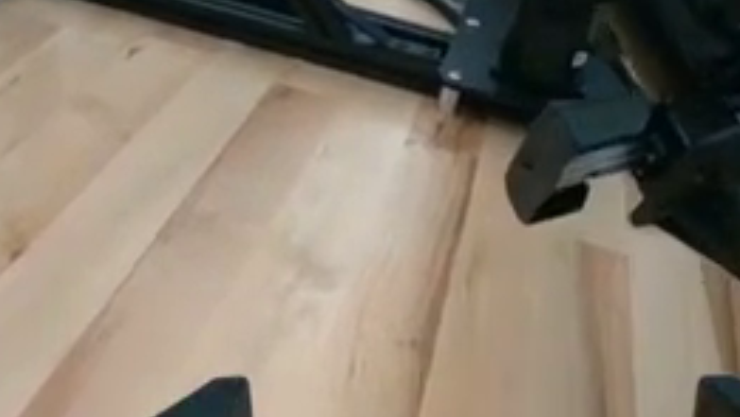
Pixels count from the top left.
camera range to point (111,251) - 0.418 m.
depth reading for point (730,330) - 0.464 m.
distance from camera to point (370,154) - 0.542 m.
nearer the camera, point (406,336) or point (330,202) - Point (406,336).
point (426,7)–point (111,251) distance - 0.420 m.
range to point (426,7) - 0.759 m.
